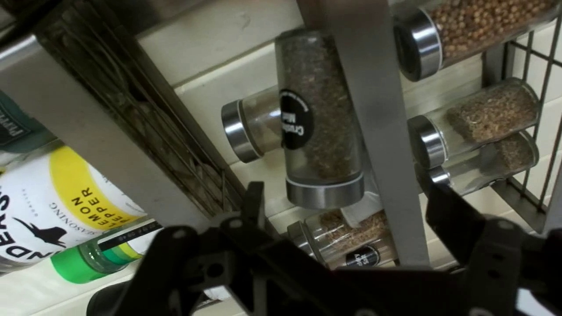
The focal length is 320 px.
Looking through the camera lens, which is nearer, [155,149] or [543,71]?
[155,149]

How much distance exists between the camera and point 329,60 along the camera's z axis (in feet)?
0.491

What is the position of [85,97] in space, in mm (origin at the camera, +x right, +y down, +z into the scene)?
(-78, -25, 127)

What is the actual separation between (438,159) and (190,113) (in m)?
0.192

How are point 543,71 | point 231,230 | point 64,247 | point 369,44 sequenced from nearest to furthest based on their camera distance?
point 231,230, point 369,44, point 64,247, point 543,71

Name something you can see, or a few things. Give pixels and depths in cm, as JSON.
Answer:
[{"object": "tilted mint jar", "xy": [322, 118], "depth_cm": 15.7}, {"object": "top shelf", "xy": [106, 140], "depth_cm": 14.1}]

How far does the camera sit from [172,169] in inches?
7.16

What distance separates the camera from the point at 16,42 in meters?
0.112

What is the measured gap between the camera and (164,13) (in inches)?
7.40

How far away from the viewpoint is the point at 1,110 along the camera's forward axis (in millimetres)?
149

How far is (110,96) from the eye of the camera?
0.153m

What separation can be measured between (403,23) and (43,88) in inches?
7.30

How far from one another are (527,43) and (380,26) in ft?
0.573

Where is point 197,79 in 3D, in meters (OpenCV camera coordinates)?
(-0.059, -0.055, 0.221)

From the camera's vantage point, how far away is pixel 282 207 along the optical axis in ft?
1.056

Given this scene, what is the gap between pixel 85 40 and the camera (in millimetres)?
158

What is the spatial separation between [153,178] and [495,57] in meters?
0.268

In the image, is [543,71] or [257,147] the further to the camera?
[543,71]
